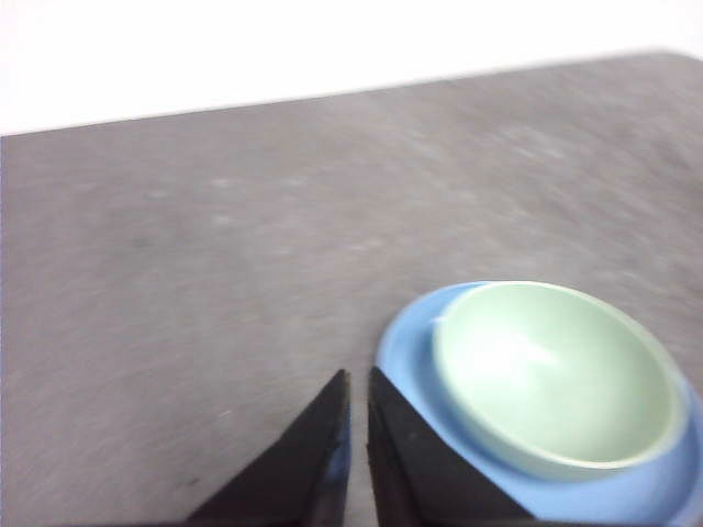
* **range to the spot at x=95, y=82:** 0.616 meters
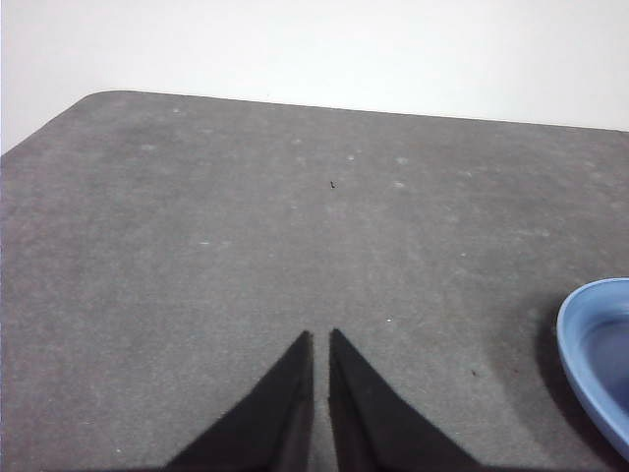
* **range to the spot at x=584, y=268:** 0.389 meters
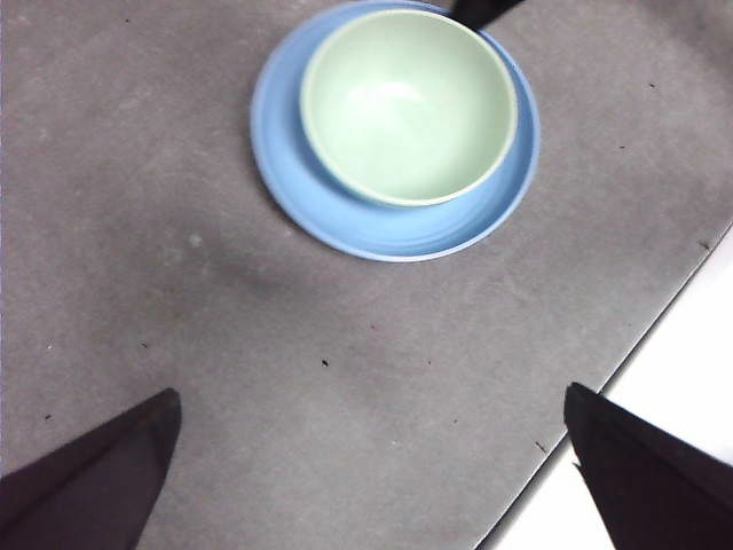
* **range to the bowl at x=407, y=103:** 0.430 meters
